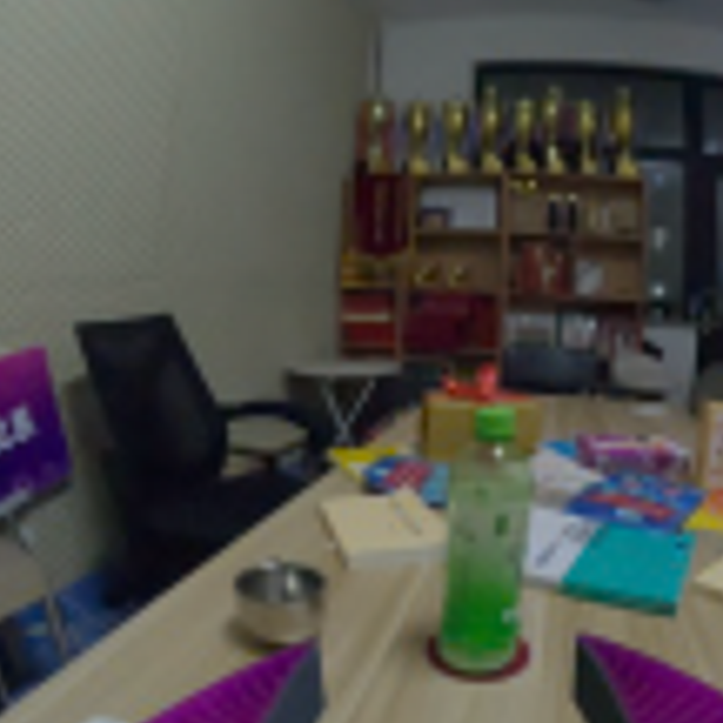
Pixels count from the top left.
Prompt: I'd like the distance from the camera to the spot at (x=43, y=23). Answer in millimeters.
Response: 1301 millimeters

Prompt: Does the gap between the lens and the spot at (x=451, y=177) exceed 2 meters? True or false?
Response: true

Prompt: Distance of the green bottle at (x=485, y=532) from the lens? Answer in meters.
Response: 0.396 meters

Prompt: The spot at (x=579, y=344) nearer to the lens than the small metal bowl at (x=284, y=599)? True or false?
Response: false

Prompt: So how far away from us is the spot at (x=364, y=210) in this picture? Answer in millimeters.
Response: 3535 millimeters

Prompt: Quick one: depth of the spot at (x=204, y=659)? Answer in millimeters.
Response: 438 millimeters

